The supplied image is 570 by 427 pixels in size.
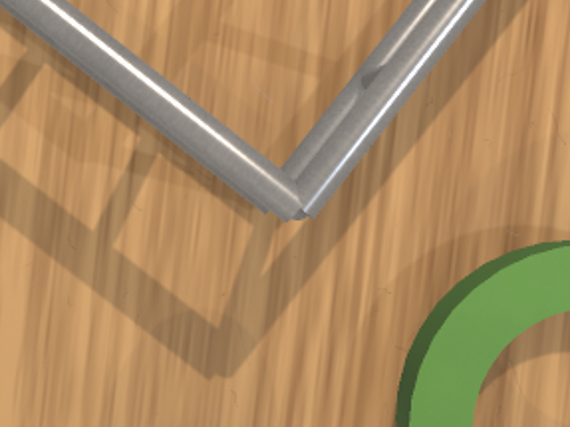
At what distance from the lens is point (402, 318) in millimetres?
495

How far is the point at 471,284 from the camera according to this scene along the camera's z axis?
1.573 feet

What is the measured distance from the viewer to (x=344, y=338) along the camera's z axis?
0.493 m

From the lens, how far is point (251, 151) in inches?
16.17

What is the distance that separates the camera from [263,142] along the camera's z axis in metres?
0.488

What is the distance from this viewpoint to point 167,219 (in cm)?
48.6
